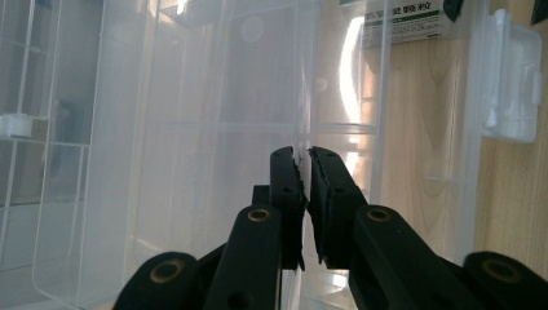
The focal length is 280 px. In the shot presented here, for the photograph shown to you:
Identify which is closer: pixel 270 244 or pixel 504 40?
pixel 270 244

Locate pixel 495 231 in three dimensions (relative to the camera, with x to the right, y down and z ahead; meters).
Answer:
(0.173, 0.060, 0.217)

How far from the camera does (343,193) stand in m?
0.080

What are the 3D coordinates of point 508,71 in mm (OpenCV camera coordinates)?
(139, -49, 165)

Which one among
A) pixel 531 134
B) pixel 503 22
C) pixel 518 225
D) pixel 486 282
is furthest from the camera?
pixel 518 225

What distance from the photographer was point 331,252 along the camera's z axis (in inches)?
3.21

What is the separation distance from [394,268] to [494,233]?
22.4 centimetres

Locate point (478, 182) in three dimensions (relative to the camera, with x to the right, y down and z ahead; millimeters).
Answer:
(165, 23, 224)

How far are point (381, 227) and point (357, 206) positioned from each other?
0.043 ft

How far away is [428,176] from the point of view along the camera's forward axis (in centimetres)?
24.2

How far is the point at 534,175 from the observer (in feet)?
0.683

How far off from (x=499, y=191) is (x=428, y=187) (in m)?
0.049

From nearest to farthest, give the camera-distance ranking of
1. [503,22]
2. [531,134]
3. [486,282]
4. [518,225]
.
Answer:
[486,282] < [503,22] < [531,134] < [518,225]

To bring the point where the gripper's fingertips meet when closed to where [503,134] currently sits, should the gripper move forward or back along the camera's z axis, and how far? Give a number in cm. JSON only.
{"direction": "forward", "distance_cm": 5.2}

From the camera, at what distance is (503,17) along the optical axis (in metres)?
0.144

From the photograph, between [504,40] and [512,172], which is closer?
[504,40]

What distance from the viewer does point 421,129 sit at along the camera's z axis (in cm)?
24.7

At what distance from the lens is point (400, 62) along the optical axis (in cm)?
25.8

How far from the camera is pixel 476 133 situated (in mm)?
151

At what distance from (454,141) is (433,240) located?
86 millimetres

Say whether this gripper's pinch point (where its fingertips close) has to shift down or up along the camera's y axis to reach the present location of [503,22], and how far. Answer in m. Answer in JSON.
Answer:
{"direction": "up", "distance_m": 0.076}

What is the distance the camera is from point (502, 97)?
0.144 meters

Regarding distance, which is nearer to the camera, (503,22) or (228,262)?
(228,262)

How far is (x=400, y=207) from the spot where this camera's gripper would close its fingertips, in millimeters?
176

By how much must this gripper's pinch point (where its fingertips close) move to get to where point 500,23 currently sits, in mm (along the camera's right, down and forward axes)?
(108, -76, 31)

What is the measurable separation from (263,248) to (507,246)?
0.242 metres

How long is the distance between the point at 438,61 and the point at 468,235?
149 mm
